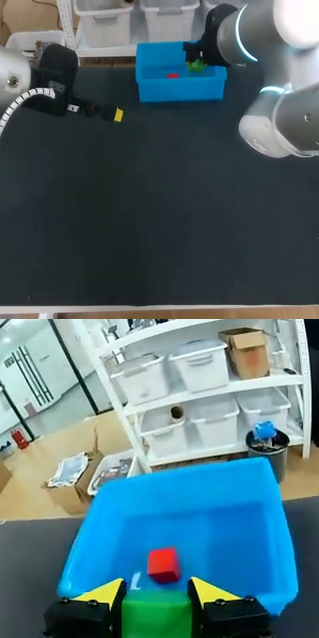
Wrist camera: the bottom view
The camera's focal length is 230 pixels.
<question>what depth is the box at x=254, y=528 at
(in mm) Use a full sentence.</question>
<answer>The depth of the box at x=254, y=528 is 259 mm.</answer>
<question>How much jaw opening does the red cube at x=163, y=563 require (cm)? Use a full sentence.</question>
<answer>A gripper closing on the red cube at x=163, y=563 needs an opening of about 3 cm.</answer>
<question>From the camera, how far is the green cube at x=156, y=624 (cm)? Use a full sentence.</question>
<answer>The estimated depth of the green cube at x=156, y=624 from the camera is 9 cm.</answer>
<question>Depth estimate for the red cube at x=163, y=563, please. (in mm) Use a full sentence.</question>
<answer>The estimated depth of the red cube at x=163, y=563 from the camera is 237 mm.</answer>
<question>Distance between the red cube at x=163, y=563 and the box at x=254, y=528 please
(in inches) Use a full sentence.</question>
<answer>The actual distance between the red cube at x=163, y=563 and the box at x=254, y=528 is close to 5 in.</answer>
